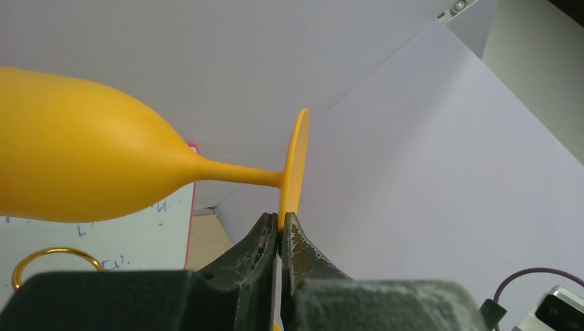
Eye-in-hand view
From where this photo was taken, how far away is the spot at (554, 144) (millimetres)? 751 mm
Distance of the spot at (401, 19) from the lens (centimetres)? 73.5 cm
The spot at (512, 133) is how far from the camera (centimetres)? 78.2 cm
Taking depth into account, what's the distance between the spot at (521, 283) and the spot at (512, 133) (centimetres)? 38.8 cm
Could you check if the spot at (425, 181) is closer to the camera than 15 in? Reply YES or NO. NO
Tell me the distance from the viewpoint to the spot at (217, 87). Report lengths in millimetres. 551 mm
